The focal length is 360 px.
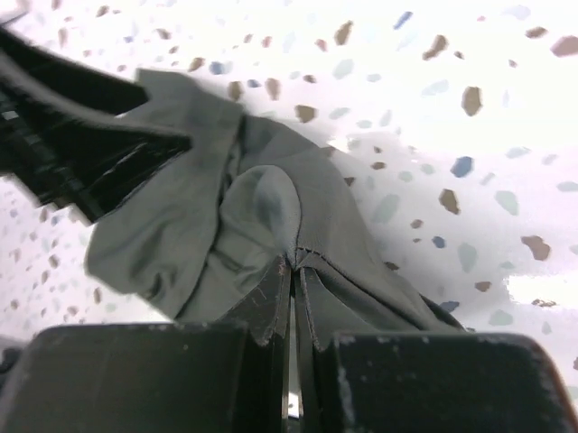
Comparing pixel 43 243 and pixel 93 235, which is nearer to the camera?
pixel 93 235

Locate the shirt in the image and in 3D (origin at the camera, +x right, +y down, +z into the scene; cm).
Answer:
(199, 216), at (-9.4, -0.5, 34.4)

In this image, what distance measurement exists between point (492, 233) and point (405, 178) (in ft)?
0.23

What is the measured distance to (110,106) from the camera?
0.893ft

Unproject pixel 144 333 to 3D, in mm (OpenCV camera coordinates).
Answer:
(-14, 11, 34)

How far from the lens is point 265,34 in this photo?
31.3 cm

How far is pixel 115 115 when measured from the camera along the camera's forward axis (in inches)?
10.96

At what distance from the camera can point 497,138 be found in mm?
240

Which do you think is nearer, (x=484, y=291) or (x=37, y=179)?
(x=37, y=179)

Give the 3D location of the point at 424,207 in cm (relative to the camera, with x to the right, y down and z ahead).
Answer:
(9.6, -1.1, 26.4)

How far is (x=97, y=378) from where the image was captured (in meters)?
0.03

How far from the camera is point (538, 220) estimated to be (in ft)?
0.76

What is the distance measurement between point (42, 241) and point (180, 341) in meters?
0.58

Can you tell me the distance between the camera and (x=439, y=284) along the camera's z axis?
0.26 metres

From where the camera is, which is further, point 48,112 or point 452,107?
point 452,107

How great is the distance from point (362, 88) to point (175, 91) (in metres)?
0.18

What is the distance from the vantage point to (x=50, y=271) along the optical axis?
49.2 centimetres

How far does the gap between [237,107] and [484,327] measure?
26.6 centimetres
